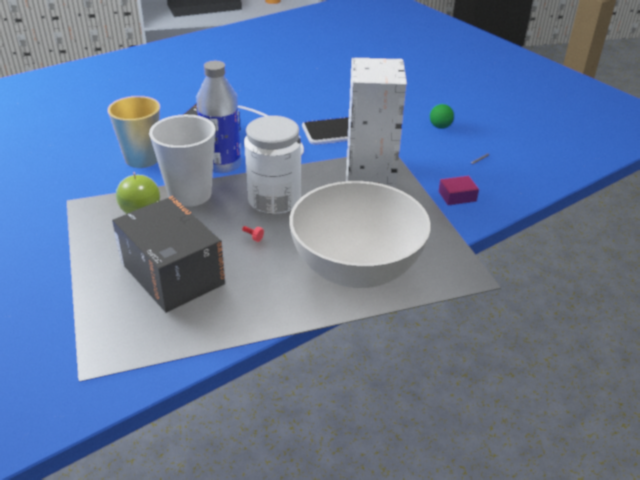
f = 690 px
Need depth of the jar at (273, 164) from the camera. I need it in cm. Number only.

93.4

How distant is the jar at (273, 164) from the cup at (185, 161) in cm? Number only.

12.1

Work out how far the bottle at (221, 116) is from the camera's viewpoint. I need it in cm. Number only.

101.8

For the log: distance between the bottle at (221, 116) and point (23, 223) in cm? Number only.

31.6

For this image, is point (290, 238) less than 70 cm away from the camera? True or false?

false

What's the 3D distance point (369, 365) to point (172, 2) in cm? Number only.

125.0

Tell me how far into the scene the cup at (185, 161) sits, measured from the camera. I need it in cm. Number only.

94.5

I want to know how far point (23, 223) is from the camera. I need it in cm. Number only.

96.8

